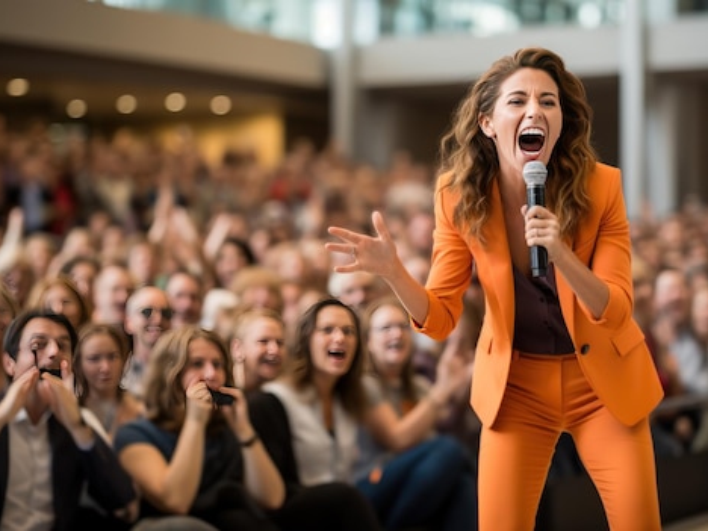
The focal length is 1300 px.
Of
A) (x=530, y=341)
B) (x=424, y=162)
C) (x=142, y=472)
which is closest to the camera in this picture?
(x=530, y=341)

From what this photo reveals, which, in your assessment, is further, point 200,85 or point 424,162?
point 424,162

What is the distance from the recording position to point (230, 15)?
15.3m

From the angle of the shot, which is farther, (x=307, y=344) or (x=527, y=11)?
(x=527, y=11)

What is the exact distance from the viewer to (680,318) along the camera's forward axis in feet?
21.6

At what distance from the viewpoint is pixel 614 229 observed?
276 cm

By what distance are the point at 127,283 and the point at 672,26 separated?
11893mm

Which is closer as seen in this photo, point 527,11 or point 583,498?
point 583,498

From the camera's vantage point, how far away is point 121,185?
10927 mm

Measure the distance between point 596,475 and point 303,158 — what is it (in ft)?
33.3

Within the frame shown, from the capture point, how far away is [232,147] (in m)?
14.1

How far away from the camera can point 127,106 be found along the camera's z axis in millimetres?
18613

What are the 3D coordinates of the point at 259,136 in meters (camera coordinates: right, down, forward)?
(-1.39, -1.90, 19.19)

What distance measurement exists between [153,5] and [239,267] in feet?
27.1

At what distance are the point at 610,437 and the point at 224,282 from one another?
417cm

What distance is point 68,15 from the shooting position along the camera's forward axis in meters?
13.2

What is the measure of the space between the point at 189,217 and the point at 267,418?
594cm

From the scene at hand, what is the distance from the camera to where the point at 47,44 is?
13.1 m

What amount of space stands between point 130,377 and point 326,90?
1370 cm

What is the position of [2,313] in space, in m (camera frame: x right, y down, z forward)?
(-0.97, 0.13, 3.58)

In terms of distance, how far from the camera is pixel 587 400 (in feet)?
9.18

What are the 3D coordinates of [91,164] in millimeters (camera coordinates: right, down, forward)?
(-2209, -853, 10969)

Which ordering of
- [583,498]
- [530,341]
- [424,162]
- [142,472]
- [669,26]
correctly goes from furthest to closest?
[424,162] → [669,26] → [583,498] → [142,472] → [530,341]
